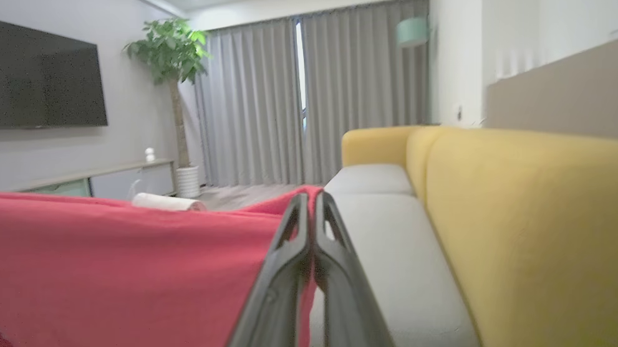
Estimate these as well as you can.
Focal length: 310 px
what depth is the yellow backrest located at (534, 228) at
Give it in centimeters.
47.3

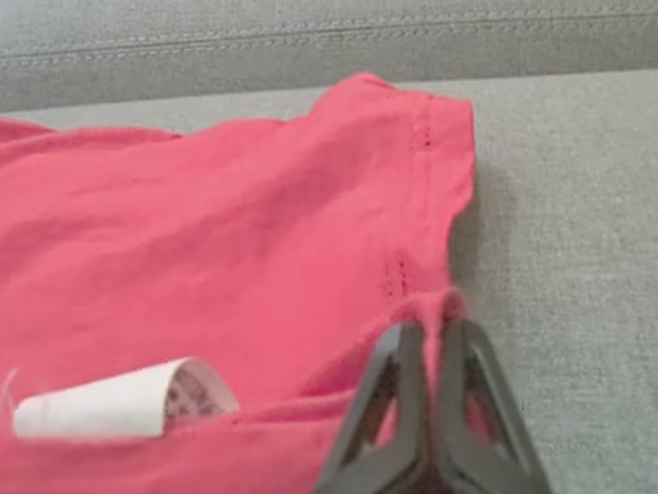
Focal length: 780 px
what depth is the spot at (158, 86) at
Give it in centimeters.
44.6

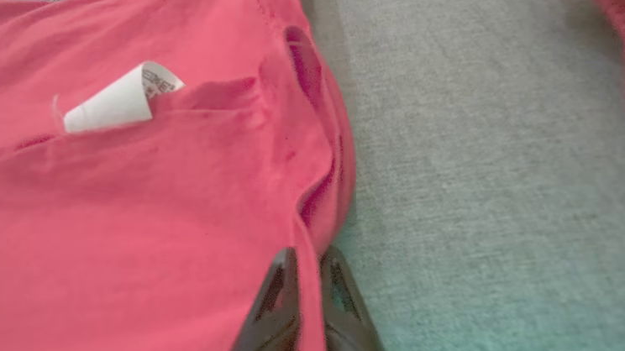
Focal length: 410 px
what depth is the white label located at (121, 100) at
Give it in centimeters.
12.9

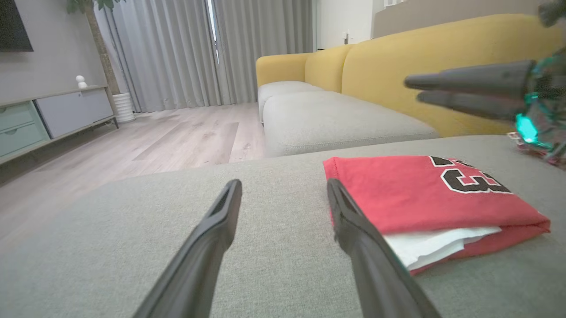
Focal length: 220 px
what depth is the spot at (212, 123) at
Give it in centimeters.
240.8

